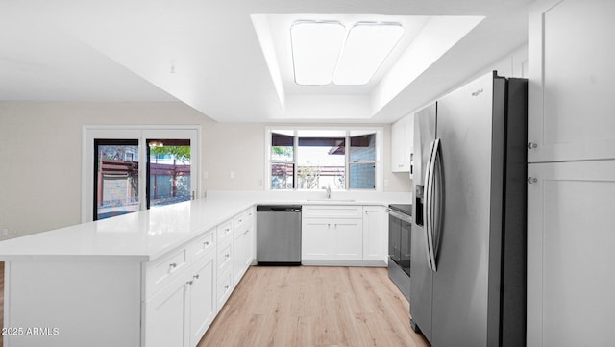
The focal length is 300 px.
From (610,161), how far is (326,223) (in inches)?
129

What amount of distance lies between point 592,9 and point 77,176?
18.9ft

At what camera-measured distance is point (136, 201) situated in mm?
4691

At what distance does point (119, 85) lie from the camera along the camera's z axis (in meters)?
3.81

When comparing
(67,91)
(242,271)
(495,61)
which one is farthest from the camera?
(67,91)

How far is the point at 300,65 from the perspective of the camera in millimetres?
2900

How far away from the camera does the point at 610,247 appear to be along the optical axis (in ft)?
3.50

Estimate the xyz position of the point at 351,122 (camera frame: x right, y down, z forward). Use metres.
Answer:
(0.67, -0.78, 4.65)

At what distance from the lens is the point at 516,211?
1452 mm

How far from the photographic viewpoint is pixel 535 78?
1405 mm

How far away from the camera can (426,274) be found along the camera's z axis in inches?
83.5

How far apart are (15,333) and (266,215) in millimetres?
2916

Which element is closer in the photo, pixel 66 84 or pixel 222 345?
pixel 222 345

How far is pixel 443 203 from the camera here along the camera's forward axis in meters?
1.85

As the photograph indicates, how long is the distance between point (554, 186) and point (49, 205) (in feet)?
19.5

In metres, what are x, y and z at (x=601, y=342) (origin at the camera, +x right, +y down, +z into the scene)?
(1.06, 0.61, 1.09)

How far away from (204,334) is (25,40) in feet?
9.34

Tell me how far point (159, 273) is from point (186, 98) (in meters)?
2.25

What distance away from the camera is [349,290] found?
3244 millimetres

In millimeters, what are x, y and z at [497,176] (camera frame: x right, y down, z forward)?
(900, 14, 1439)

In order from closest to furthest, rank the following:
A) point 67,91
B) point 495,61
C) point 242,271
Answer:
point 495,61 → point 242,271 → point 67,91

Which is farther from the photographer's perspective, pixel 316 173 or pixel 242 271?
pixel 316 173

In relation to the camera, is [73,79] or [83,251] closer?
[83,251]
